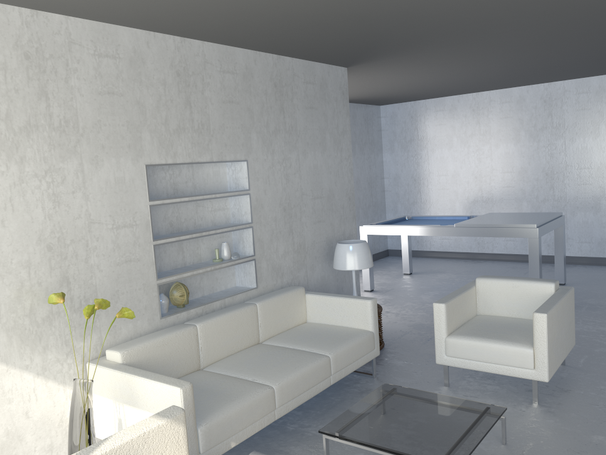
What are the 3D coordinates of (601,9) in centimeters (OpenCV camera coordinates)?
(200, -146, 370)

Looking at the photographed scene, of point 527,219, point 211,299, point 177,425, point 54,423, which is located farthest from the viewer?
point 527,219

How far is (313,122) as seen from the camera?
487cm

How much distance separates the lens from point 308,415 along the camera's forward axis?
359 centimetres

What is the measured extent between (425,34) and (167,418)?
3197 mm

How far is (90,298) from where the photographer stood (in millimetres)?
3173

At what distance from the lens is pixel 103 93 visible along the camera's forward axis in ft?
10.6

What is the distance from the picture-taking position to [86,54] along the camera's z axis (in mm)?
3136

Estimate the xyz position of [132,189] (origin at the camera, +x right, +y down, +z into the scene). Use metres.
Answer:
(-1.04, -0.23, 3.39)

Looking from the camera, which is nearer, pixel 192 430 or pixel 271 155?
pixel 192 430

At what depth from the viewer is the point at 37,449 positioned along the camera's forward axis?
2944mm

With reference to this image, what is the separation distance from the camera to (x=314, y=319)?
14.4 ft

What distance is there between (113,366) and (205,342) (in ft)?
2.22

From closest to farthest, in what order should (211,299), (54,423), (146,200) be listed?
(54,423)
(146,200)
(211,299)

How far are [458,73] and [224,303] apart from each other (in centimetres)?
383

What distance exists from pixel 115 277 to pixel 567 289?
121 inches

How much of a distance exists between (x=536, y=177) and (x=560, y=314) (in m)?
4.58

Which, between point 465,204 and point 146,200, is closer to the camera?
point 146,200

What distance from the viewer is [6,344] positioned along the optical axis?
2.81m

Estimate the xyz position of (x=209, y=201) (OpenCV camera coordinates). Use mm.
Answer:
(-701, -194, 4191)

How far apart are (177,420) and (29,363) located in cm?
104

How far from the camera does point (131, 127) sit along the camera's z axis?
3.38 meters

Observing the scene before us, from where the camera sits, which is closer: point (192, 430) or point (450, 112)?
point (192, 430)
